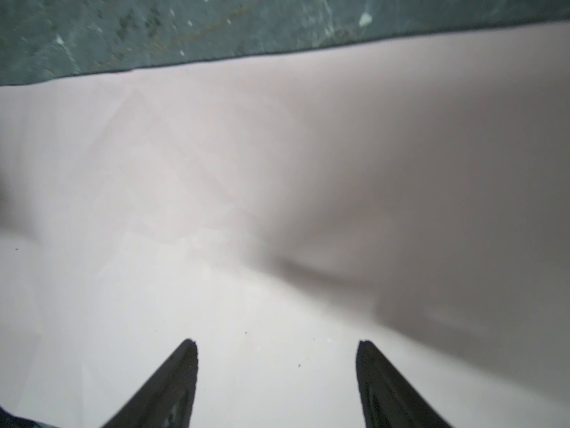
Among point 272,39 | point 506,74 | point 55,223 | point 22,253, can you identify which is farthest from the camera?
point 22,253

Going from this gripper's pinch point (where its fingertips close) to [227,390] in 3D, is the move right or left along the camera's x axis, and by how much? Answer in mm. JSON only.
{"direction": "left", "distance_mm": 33}

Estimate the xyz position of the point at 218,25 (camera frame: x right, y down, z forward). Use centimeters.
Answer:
(-3.0, -8.0, 10.8)

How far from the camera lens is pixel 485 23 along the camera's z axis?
0.080 metres

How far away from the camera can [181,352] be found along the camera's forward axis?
0.083 m

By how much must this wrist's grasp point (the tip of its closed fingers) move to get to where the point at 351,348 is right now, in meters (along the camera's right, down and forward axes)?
(0.036, 0.011, 0.022)

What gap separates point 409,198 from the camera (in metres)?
0.096

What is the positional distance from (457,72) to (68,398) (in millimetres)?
369

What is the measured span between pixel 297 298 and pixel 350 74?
9.7 cm

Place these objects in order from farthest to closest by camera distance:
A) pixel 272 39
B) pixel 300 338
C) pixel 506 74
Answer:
1. pixel 300 338
2. pixel 272 39
3. pixel 506 74

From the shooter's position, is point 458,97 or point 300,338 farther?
point 300,338

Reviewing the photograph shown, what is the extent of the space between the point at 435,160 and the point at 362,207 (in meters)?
0.031

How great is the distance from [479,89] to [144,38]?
5.96 inches

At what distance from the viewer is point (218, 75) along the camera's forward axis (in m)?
0.112

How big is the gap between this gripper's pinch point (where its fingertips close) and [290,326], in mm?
32

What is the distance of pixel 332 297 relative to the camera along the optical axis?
115 mm

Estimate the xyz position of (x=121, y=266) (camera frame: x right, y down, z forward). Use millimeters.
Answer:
(-112, 33, 161)

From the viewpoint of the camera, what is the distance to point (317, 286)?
0.381 feet

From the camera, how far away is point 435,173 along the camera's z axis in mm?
92

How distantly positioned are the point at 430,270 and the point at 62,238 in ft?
0.794

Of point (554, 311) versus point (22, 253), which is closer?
point (554, 311)

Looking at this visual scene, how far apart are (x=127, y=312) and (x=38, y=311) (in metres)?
0.122

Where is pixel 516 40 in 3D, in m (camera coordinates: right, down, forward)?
(0.073, -0.051, 0.078)

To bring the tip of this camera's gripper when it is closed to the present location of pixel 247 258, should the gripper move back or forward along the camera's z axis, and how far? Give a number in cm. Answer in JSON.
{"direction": "forward", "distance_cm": 3.2}

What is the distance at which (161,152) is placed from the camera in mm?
131

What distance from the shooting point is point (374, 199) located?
0.100 metres

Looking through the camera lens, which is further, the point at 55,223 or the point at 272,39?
the point at 55,223
